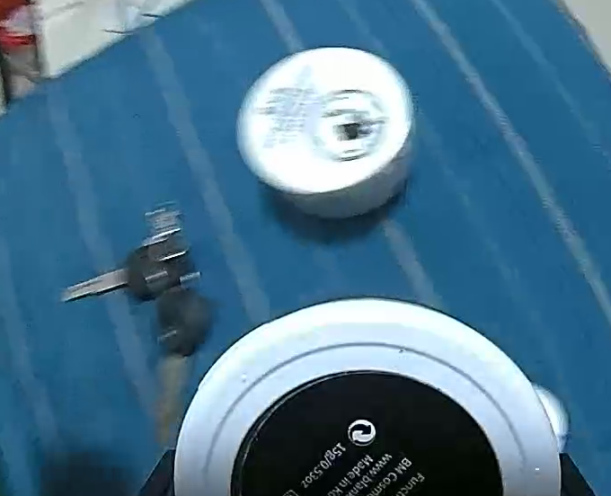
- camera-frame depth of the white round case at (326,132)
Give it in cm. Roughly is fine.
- 22 cm
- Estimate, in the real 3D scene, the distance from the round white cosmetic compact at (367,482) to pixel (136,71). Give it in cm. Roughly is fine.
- 27 cm
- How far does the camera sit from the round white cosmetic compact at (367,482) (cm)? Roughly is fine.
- 9 cm
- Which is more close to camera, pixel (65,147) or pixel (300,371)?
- pixel (300,371)
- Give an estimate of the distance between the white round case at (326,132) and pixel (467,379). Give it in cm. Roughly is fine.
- 15 cm
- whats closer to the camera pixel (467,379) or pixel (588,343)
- pixel (467,379)
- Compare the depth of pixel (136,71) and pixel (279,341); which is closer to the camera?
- pixel (279,341)
